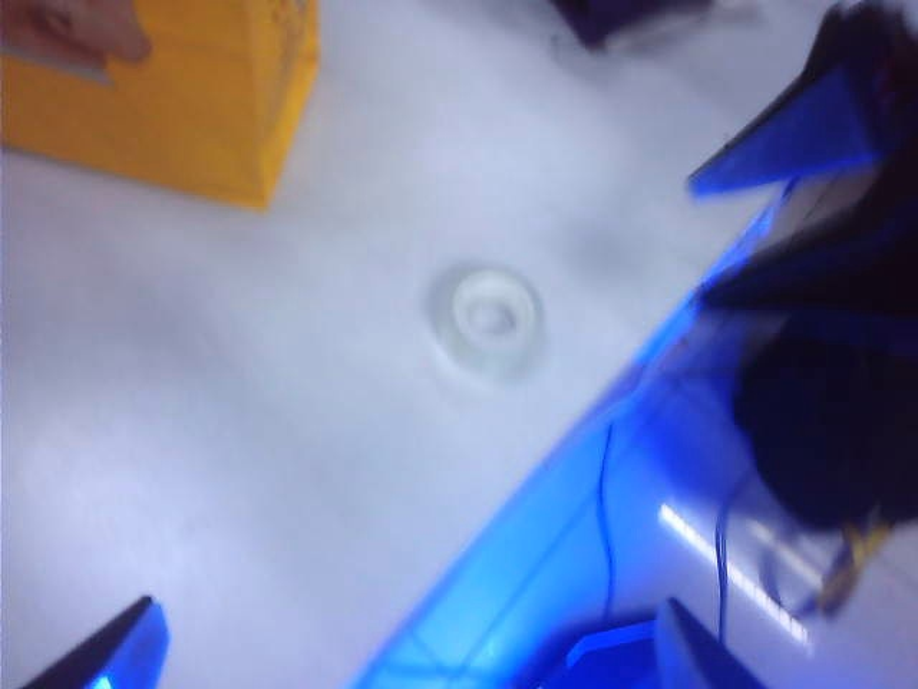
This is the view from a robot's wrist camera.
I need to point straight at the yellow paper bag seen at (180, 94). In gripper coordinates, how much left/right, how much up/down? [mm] left 102 millimeters / up 43 millimeters
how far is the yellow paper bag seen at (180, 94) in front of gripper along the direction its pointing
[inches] 7.7 inches
